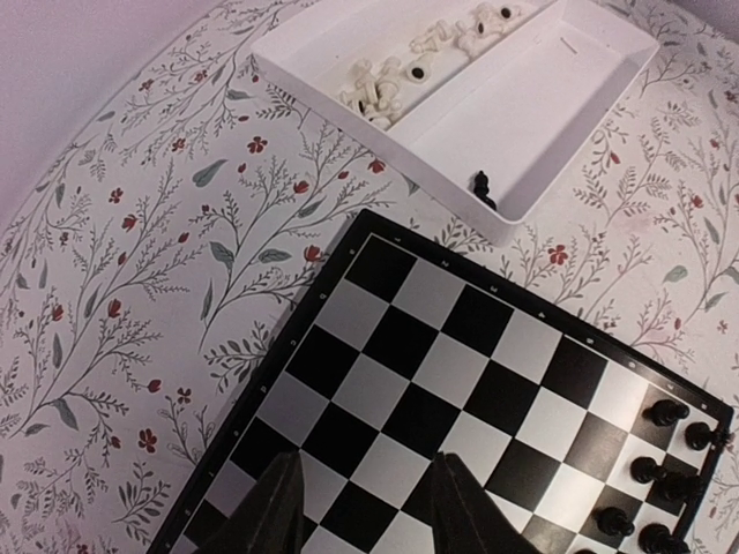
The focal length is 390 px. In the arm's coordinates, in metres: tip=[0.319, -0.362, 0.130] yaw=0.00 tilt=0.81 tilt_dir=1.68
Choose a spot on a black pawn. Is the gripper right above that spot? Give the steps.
Black pawn: pixel (665, 412)
Where the gripper would land: (392, 442)
Offset right in the image ≈ 0.159 m
Offset up in the image ≈ -0.001 m
Image right, in the arm's axes = (cos(yaw), sin(yaw)) = (cos(0.00), sin(0.00)) = (1.000, 0.000)
Image up, in the arm's axes = (-sin(yaw), cos(yaw)) = (0.000, 1.000)
Move = offset right * image right + offset up * image up = 0.159 * (1.000, 0.000) + (-0.001) * (0.000, 1.000) = (0.159, -0.001) m
Goal = tip + move = (0.319, -0.362) + (0.159, -0.001) = (0.478, -0.363) m
Distance to move = sqrt(0.159^2 + (-0.001)^2) = 0.159 m
Lined up (within 0.02 m)? 0.159 >= 0.02, so no
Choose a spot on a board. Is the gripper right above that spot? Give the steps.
Board: pixel (411, 354)
Where the gripper would land: (392, 442)
Offset right in the image ≈ 0.012 m
Offset up in the image ≈ 0.047 m
Image right, in the arm's axes = (cos(yaw), sin(yaw)) = (cos(0.00), sin(0.00)) = (1.000, 0.000)
Image up, in the arm's axes = (-sin(yaw), cos(yaw)) = (0.000, 1.000)
Move = offset right * image right + offset up * image up = 0.012 * (1.000, 0.000) + 0.047 * (0.000, 1.000) = (0.012, 0.047) m
Goal = tip + move = (0.319, -0.362) + (0.012, 0.047) = (0.331, -0.315) m
Distance to move = sqrt(0.012^2 + 0.047^2) = 0.049 m
Lined up (within 0.02 m)? 0.049 >= 0.02, so no
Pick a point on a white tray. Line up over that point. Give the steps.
White tray: pixel (512, 114)
Where the gripper would land: (392, 442)
Offset right in the image ≈ 0.099 m
Offset up in the image ≈ 0.222 m
Image right, in the arm's axes = (cos(yaw), sin(yaw)) = (cos(0.00), sin(0.00)) = (1.000, 0.000)
Image up, in the arm's axes = (-sin(yaw), cos(yaw)) = (0.000, 1.000)
Move = offset right * image right + offset up * image up = 0.099 * (1.000, 0.000) + 0.222 * (0.000, 1.000) = (0.099, 0.222) m
Goal = tip + move = (0.319, -0.362) + (0.099, 0.222) = (0.418, -0.140) m
Distance to move = sqrt(0.099^2 + 0.222^2) = 0.243 m
Lined up to begin with (within 0.02 m)? 0.243 >= 0.02, so no
